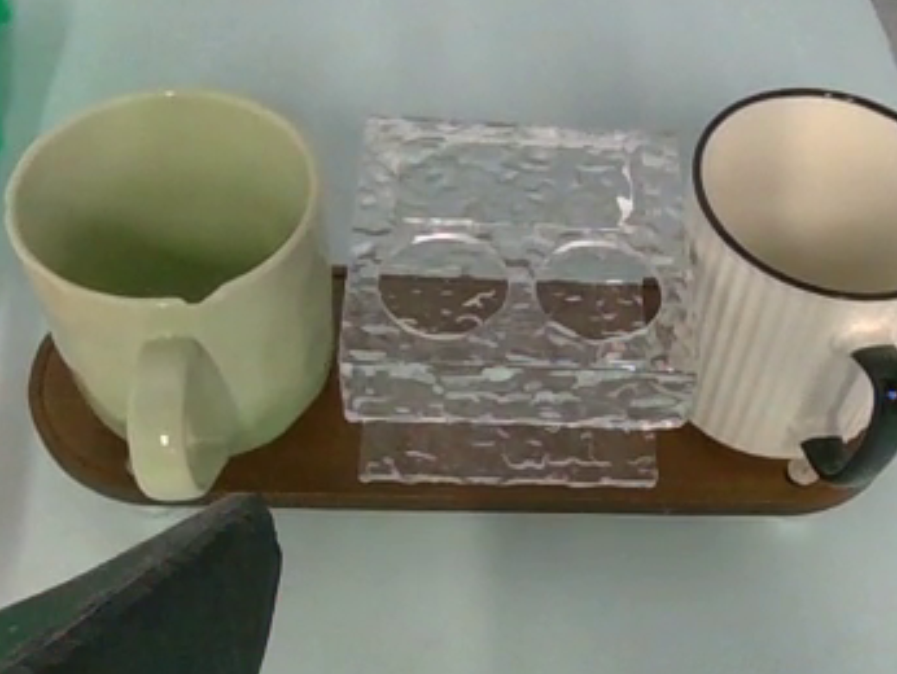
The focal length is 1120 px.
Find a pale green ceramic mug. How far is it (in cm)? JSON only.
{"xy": [154, 239], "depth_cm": 36.8}
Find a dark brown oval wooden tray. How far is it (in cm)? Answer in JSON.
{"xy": [286, 449], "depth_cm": 36.9}
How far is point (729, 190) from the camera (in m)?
0.36
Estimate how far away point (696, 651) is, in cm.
37.5
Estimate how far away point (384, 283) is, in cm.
31.6
